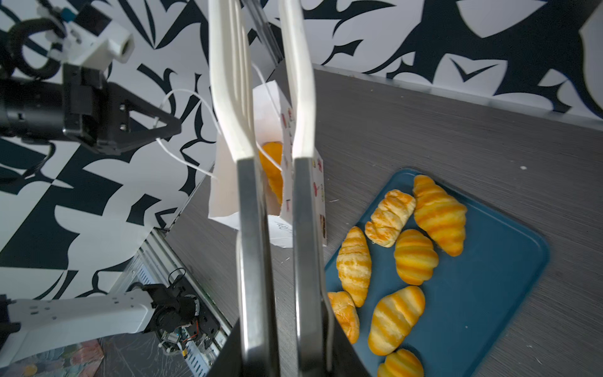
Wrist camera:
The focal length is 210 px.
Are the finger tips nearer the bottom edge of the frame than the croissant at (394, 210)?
Yes.
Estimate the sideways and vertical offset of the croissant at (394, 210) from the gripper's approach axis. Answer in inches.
It's 8.4 in right and 5.1 in down in the gripper's frame.
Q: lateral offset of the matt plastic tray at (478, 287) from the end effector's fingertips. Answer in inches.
About 13.1 in right, I think.
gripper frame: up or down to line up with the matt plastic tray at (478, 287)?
It's down.
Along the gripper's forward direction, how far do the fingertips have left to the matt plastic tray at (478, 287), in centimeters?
18.9 cm forward.
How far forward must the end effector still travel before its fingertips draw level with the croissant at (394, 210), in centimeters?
About 29.0 cm along the axis.
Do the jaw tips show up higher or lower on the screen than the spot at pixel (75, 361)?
The jaw tips are higher in the photo.
